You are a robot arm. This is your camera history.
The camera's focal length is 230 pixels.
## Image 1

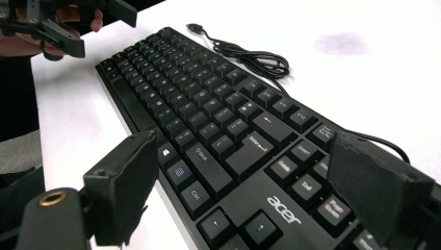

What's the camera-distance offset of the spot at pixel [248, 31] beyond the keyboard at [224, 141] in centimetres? 15.4
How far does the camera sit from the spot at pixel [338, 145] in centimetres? 8.7
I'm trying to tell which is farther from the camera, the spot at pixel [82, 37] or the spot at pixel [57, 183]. spot at pixel [82, 37]
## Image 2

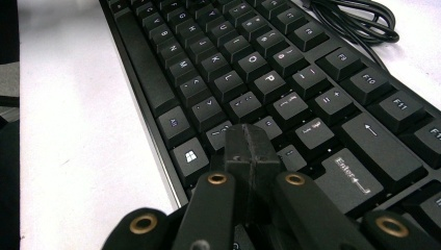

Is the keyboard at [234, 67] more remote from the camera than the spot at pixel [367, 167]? Yes.
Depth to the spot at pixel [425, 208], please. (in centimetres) 8.5
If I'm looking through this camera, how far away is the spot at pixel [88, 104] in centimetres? 17.1
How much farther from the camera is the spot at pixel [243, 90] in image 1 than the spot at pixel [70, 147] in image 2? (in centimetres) 5.9
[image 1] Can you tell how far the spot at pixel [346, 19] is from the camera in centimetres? 30.0
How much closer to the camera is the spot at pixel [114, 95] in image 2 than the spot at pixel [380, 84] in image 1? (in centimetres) 3.6
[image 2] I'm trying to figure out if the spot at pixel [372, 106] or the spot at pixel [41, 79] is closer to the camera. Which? spot at pixel [372, 106]
